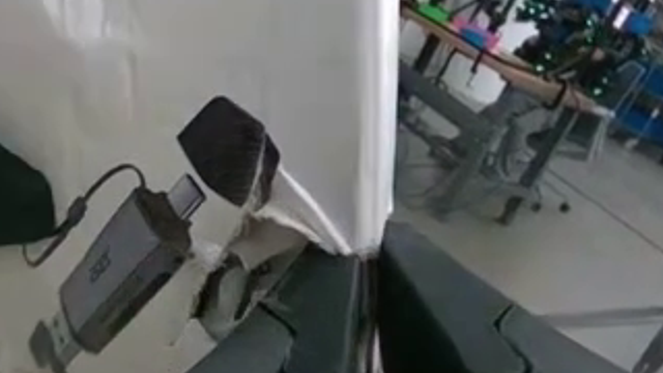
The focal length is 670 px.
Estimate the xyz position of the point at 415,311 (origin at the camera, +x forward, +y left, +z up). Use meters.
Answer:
(0.081, -0.010, -0.015)

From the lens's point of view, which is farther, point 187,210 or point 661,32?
point 661,32

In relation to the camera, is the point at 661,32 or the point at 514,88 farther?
the point at 661,32

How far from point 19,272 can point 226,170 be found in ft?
0.137

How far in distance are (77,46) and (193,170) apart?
0.025 m

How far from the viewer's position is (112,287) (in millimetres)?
111

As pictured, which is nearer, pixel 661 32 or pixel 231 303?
pixel 231 303

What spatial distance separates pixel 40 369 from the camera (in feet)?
0.386

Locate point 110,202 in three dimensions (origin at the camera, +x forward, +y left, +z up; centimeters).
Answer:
(10.8, 3.5, -0.2)

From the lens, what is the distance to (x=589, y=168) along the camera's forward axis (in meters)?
4.838

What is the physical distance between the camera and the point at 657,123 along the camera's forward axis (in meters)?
5.088

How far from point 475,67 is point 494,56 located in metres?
0.144

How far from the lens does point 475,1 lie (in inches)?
158.24

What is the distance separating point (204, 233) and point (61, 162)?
2.6cm

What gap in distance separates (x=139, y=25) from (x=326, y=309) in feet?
0.163

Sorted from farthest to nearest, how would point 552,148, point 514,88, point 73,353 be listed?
point 552,148
point 514,88
point 73,353

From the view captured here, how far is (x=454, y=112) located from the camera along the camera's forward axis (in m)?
3.387

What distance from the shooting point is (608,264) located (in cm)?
375.5

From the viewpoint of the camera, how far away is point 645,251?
13.700 feet

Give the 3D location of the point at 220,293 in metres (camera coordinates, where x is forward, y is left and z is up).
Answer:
(0.108, 0.018, -0.017)

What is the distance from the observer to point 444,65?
4.204m

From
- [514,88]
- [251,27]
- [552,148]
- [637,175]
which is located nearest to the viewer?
[251,27]

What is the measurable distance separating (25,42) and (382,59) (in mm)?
53
